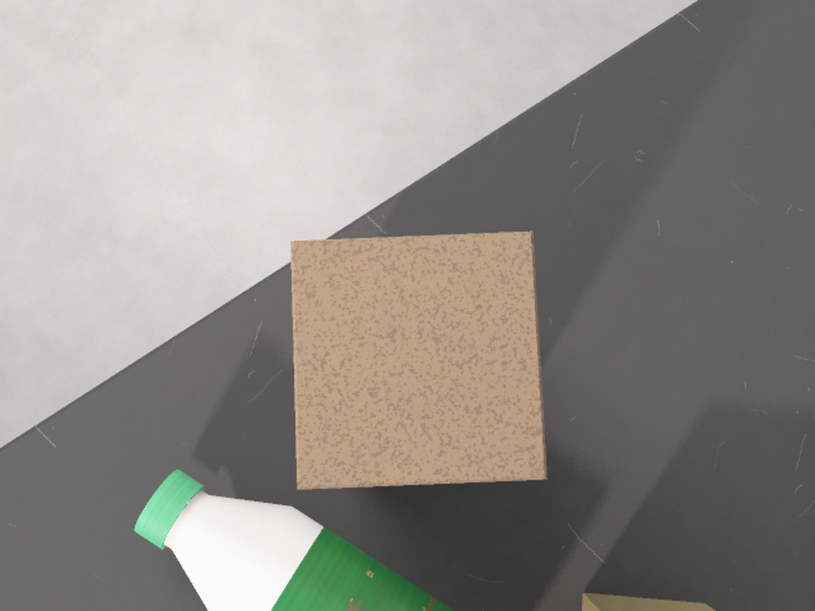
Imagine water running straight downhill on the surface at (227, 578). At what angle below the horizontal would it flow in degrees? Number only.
27

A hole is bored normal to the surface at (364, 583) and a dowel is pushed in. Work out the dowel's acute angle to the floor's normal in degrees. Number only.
49

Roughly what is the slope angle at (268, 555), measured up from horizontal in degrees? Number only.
24

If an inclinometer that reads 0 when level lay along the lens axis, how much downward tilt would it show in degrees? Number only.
83

